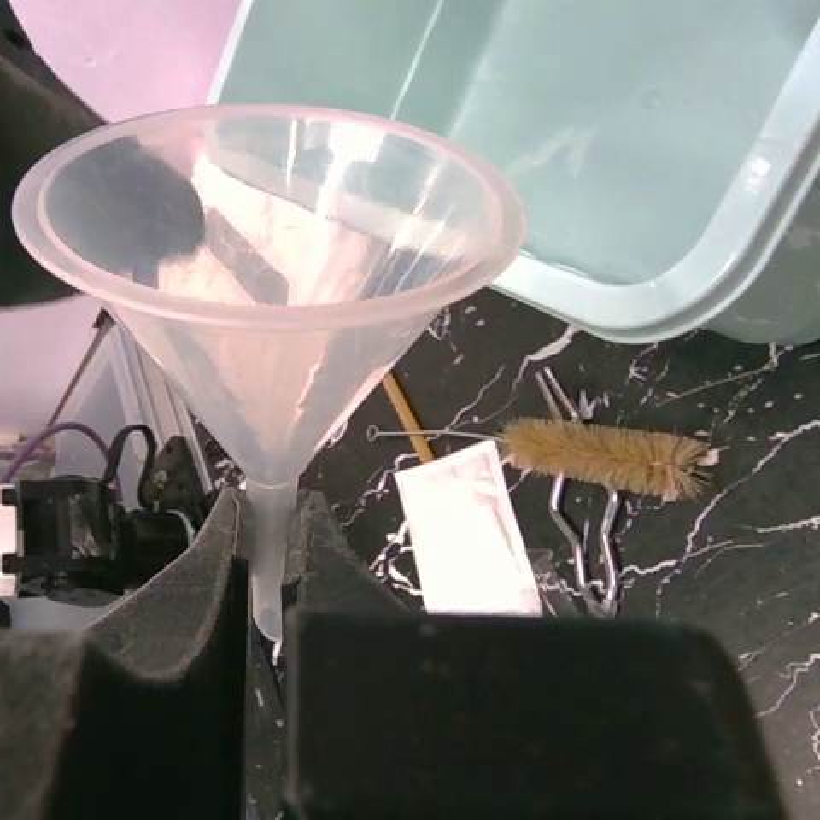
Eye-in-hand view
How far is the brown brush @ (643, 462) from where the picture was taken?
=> Approx. 302 mm.
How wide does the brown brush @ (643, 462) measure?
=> Approx. 24 mm.
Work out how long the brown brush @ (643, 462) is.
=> Approx. 87 mm.
